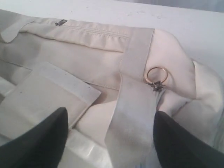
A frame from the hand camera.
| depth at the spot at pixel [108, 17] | 0.395 metres |
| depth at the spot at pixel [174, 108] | 0.178 metres |
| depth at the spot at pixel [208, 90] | 0.185 metres |
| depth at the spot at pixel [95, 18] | 0.403 metres |
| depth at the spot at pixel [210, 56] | 0.309 metres |
